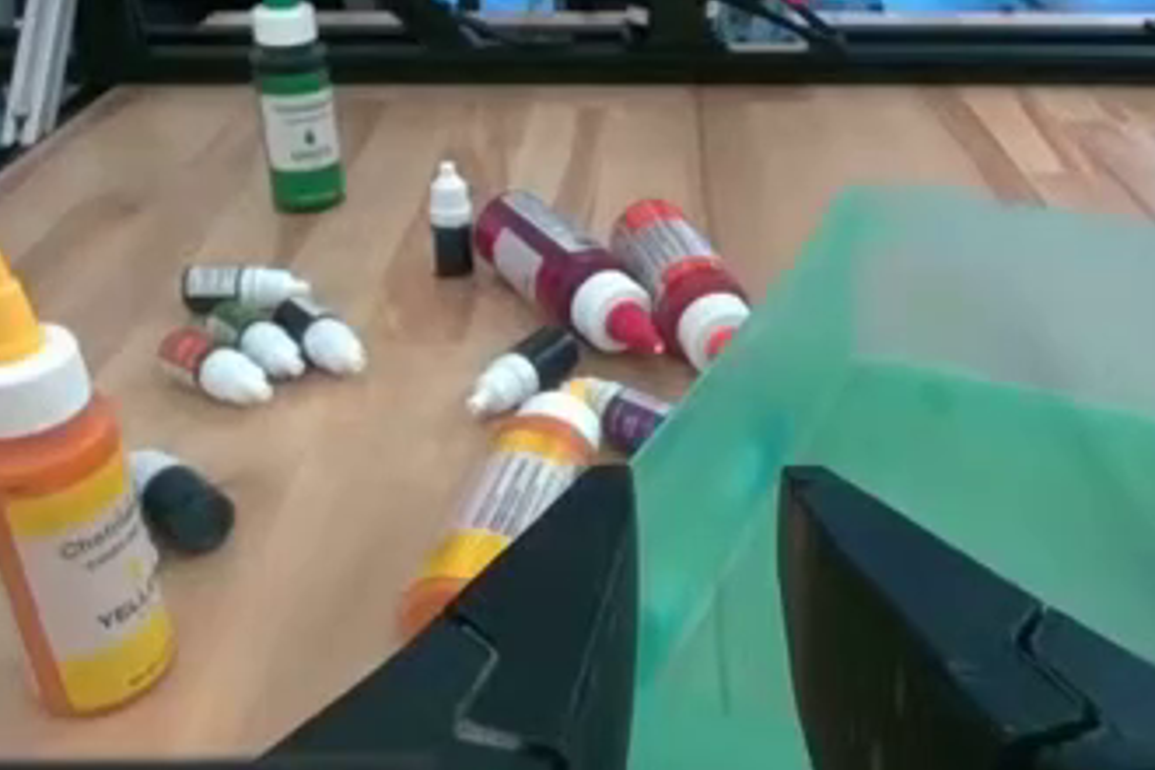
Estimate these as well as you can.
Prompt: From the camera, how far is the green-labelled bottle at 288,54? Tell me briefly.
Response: It's 51.7 centimetres away.

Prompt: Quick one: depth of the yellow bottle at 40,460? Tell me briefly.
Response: Somewhere near 24.2 centimetres.

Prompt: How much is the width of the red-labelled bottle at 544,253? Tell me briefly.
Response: I'd say 3.3 centimetres.

